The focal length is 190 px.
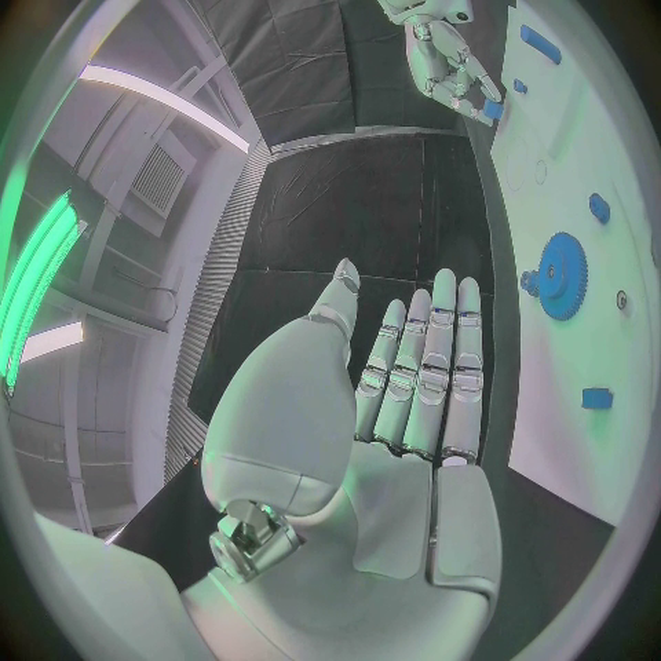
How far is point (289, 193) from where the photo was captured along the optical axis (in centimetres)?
96.2

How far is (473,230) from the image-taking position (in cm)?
56.1

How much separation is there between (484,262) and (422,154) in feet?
1.835

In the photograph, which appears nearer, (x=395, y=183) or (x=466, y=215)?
(x=466, y=215)

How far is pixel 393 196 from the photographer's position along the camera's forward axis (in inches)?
28.36

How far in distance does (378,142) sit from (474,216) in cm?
65.0

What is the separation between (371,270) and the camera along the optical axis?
685 millimetres

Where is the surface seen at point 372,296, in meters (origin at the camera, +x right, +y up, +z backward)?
(0.138, 0.106, -0.662)

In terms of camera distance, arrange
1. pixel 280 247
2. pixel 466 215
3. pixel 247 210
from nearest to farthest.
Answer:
pixel 466 215 → pixel 280 247 → pixel 247 210

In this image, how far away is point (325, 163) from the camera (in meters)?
0.929

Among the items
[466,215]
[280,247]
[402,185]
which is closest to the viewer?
[466,215]

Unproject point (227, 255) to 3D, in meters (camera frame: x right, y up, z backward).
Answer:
(-0.677, 0.397, -1.040)

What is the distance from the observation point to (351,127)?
0.917 metres

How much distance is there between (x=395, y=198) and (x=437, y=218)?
195 millimetres

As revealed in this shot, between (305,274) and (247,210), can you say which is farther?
(247,210)

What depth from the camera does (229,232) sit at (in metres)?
1.101

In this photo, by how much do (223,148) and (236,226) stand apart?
1.084 m

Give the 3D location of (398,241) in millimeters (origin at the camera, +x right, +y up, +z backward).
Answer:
(250, 284, -666)

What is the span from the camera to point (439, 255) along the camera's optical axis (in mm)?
594

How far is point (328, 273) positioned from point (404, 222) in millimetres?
355

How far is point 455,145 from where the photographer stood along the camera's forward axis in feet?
2.176

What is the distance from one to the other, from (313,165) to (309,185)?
0.152 meters

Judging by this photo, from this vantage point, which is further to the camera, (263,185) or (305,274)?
(263,185)
